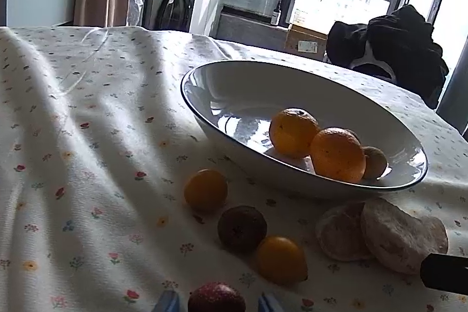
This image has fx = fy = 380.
[request] If a banner gradually covered the image from the bottom up, which of the small dark red fruit near column 216, row 308 or the brown fruit near column 241, row 227 would be hidden first?
[reply] the small dark red fruit
[request] If you spun the picture half a turn, which of the small dark red fruit near column 216, row 308 or the orange kumquat would sit higher in the frame?
[reply] the small dark red fruit
